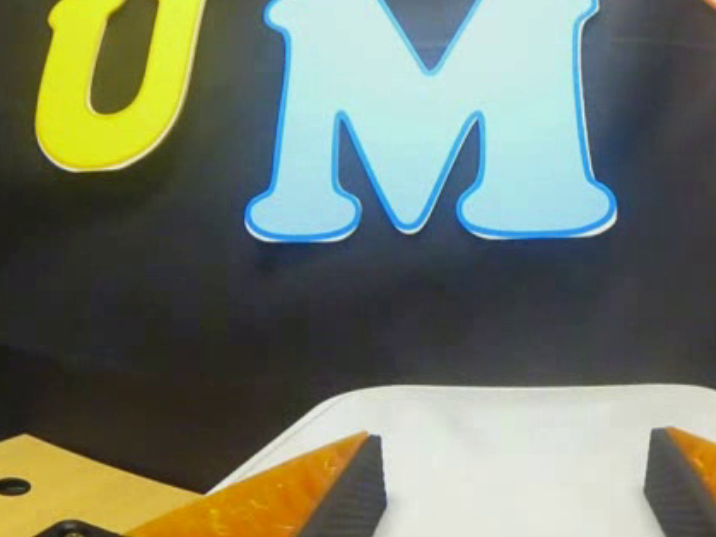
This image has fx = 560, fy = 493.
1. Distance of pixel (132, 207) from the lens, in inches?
24.2 in
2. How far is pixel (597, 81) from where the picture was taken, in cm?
46.5 cm
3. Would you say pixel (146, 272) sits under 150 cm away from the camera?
yes
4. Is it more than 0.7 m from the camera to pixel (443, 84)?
no
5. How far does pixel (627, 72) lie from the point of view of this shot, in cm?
45.7 cm
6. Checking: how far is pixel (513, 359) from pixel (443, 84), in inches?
12.3 in
